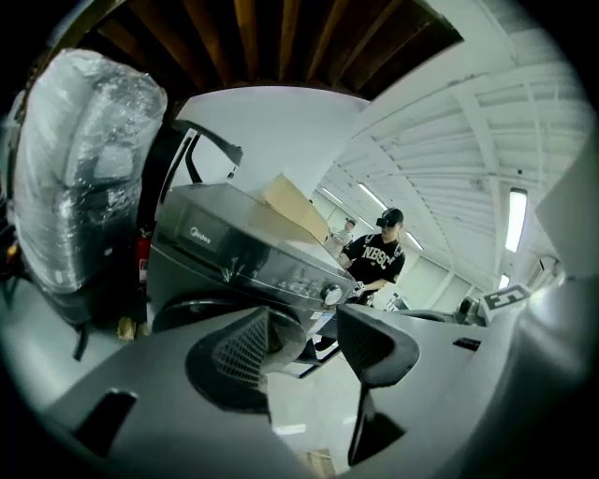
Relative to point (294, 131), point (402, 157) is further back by 1.9 feet.
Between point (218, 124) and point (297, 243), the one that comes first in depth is point (297, 243).
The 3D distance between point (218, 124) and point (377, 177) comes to 10.6 feet.
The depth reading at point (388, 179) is 8.7 feet.
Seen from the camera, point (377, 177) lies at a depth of 9.6 feet.
